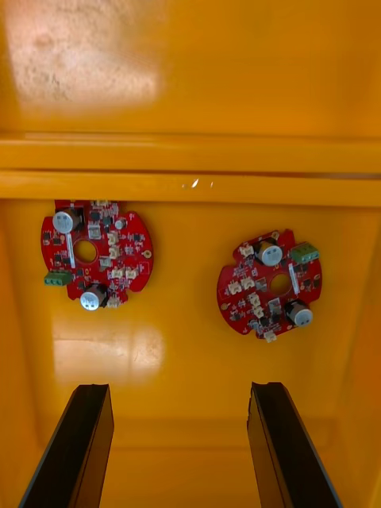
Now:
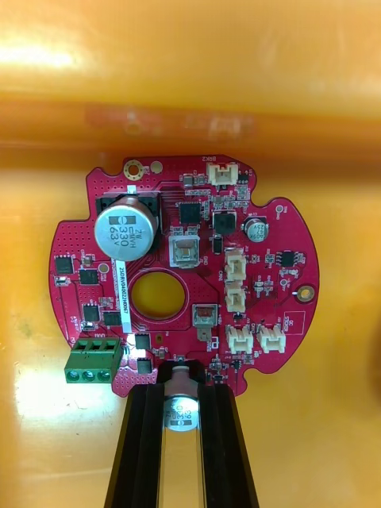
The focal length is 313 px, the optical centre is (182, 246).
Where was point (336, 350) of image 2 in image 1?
[197, 287]
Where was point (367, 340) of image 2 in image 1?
[214, 282]
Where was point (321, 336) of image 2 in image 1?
[187, 279]
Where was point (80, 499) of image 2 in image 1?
[73, 353]
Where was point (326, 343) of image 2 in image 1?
[191, 282]
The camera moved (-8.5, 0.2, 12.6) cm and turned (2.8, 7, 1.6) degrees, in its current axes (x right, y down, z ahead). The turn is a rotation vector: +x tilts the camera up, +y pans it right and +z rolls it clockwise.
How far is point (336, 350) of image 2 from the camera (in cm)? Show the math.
Match in image 1: (197, 287)
Lens distortion: small
Without the rotation = (197, 287) rotated by (-2.8, -7, -1.6) degrees = (160, 303)
Parallax in x = 160 − 336 = -176 px
Pixels from centre = 160 − 182 = -22 px
Depth = (focal length × move right − pixels from centre × move ahead) / parallax = (313 × (-8.5) − (-22) × 12.6) / (-176) = (-2660.5 − (-277.2)) / (-176) = -2383.3 / (-176) = 13.5 cm
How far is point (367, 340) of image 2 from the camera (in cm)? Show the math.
Match in image 1: (214, 282)
Lens distortion: small
Without the rotation = (214, 282) rotated by (-2.8, -7, -1.6) degrees = (177, 297)
Parallax in x = 177 − 367 = -190 px
Pixels from centre = 177 − 182 = -5 px
Depth = (focal length × move right − pixels from centre × move ahead) / parallax = (313 × (-8.5) − (-5) × 12.6) / (-190) = (-2660.5 − (-63)) / (-190) = -2597.5 / (-190) = 13.7 cm
